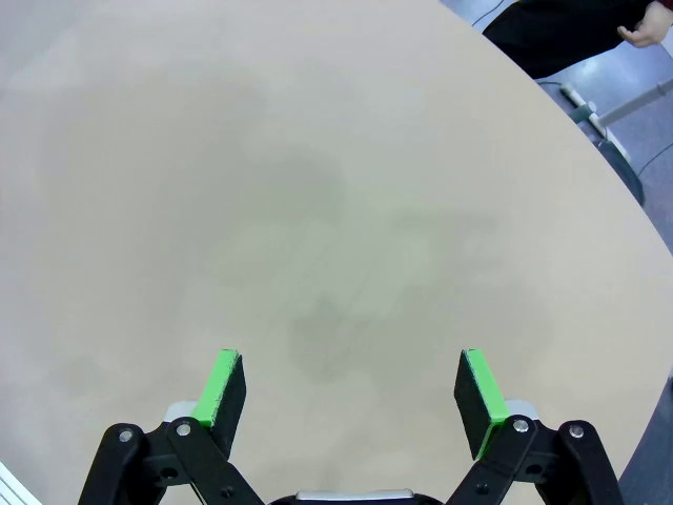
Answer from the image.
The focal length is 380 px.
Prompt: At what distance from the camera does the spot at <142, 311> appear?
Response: The spot at <142, 311> sits about 23.8 centimeters away.

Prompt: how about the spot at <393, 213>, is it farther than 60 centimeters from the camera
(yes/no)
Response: No.

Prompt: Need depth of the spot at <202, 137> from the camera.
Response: 26.0 centimeters from the camera.

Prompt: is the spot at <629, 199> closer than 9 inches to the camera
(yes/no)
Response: No.

